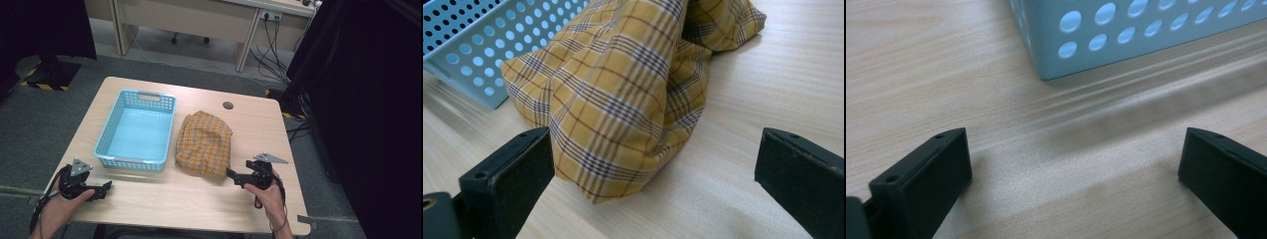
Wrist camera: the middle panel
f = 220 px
### Tell me the distance from the viewpoint to the basket at (x=468, y=55). No need to be exact. Answer in a sentence.
The basket at (x=468, y=55) appears at a camera distance of 22 centimetres.

### please estimate depth for the spot at pixel (x=749, y=202)
No need to be exact. Answer in a sentence.
Relative to the camera, the spot at pixel (x=749, y=202) sits at a depth of 13 centimetres.

### Is the spot at pixel (x=802, y=42) nearer than 9.8 centimetres to the camera or not?
No

### Straight-line distance, the spot at pixel (x=752, y=169) to the basket at (x=468, y=55)? No need to be exact. Answer in a sentence.
distance from the spot at pixel (x=752, y=169) to the basket at (x=468, y=55) is roughly 28 centimetres

### How far is the spot at pixel (x=738, y=37) from the spot at pixel (x=802, y=42)? No need to be exact. Answer in a sentence.
A string stretched from the spot at pixel (x=738, y=37) to the spot at pixel (x=802, y=42) would measure 5 centimetres.

### camera to the spot at pixel (x=591, y=100) distance pls
No need to be exact. Answer in a sentence.
The spot at pixel (x=591, y=100) appears at a camera distance of 12 centimetres.

### Camera-wise, the spot at pixel (x=464, y=128) or the spot at pixel (x=752, y=169), which is closer? Answer in a sentence.
Between the spot at pixel (x=464, y=128) and the spot at pixel (x=752, y=169), the one that comes first in depth is the spot at pixel (x=752, y=169).

### Measure the spot at pixel (x=591, y=100) to the spot at pixel (x=685, y=34), straight line. No need to be exact. Answer in a sentence.
From the spot at pixel (x=591, y=100) to the spot at pixel (x=685, y=34) it is 12 centimetres.

